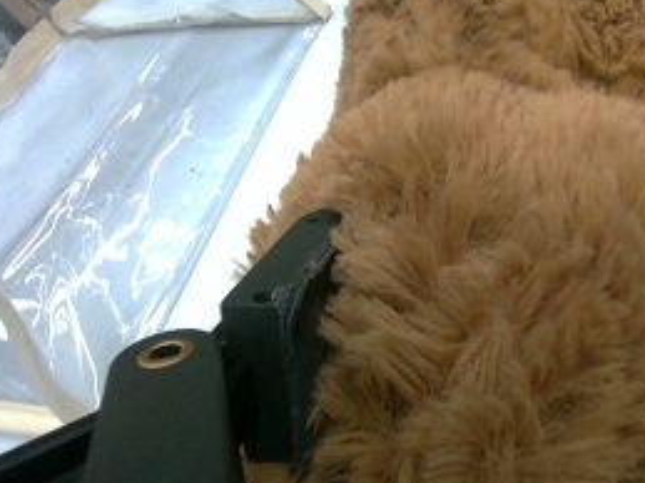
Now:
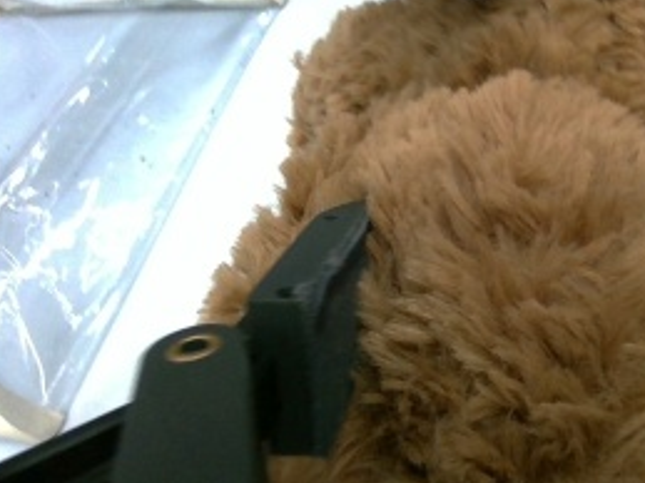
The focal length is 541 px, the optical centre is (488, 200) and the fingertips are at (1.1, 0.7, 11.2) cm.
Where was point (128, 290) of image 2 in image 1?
[175, 301]
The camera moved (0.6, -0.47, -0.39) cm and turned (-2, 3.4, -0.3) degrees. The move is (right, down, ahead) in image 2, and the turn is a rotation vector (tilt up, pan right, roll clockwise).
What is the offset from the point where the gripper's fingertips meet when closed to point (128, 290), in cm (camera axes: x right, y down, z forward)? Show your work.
Match in image 1: (175, 301)
Lens distortion: small
Without the rotation = (175, 301) rotated by (2, -3.4, 0.3) degrees = (132, 283)
Shift in y = 283 - 290 = -7 px, too small to triangulate
Depth ≈ 22.9 cm
Right of the camera ≈ -15.4 cm
Down from the camera ≈ 3.8 cm
From the fingertips = (right, down, depth) - fingertips = (-15.4, 3.8, 22.9) - (1.1, 0.7, 11.2) = (-16.5, 3.1, 11.7) cm
If I closed now, would that point be between the fingertips? no
